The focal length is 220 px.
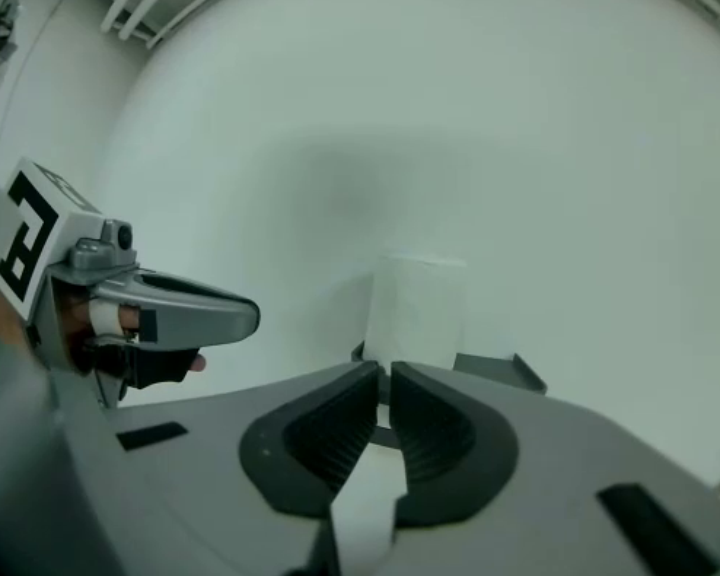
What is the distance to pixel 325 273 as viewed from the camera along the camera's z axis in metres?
0.30

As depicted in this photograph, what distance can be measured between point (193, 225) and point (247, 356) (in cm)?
29.6

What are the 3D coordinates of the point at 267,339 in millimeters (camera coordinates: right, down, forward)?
(-146, 83, 341)

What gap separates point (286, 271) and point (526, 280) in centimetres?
32.5

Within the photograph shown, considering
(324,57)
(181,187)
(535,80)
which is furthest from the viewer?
(181,187)

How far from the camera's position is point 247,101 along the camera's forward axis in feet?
1.15

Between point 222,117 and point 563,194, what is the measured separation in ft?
2.20

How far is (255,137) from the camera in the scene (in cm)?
34.0

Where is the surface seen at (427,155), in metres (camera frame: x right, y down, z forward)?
(0.088, -0.174, 0.248)

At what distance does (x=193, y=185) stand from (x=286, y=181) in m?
0.28

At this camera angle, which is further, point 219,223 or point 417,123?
point 219,223

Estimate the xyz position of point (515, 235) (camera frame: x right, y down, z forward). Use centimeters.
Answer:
(18.7, -5.9, 22.3)

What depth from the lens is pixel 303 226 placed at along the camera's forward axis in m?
0.31

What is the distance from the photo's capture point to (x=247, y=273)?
1.147 ft

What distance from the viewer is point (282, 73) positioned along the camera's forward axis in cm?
32.1

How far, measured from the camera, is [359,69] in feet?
0.88

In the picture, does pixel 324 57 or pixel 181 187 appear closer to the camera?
pixel 324 57

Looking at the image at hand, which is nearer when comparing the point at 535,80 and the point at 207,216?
the point at 535,80

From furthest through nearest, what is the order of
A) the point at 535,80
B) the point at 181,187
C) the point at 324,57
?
the point at 181,187 → the point at 324,57 → the point at 535,80

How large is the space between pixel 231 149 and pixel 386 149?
0.33 m

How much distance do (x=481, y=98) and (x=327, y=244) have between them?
312 mm

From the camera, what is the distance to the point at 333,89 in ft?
0.94

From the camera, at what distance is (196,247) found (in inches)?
15.66
